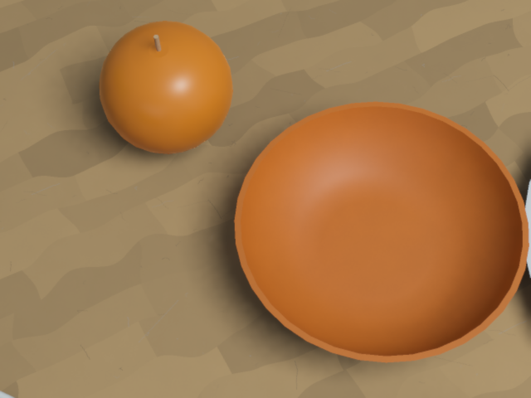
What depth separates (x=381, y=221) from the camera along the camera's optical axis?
0.482 m

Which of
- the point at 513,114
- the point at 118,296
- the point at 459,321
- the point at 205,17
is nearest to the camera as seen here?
the point at 459,321

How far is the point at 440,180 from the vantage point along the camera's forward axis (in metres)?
0.485

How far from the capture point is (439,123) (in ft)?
1.569

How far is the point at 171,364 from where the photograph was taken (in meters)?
0.451

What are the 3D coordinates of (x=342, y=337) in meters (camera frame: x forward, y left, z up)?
(0.441, -0.037, -0.066)

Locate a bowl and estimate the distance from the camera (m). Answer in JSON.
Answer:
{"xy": [382, 231], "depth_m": 0.479}

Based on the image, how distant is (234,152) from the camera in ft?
1.673

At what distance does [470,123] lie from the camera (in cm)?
51.5

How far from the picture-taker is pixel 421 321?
0.451 m

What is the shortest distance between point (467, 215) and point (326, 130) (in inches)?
3.36

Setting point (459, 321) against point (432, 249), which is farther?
point (432, 249)

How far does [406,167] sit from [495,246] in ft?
0.215

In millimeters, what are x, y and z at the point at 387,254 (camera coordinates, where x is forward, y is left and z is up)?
(473, -63, -28)

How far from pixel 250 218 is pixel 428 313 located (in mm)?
100

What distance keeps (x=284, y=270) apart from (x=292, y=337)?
3.3cm

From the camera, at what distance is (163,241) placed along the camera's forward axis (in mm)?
484

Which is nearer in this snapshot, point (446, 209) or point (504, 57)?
point (446, 209)
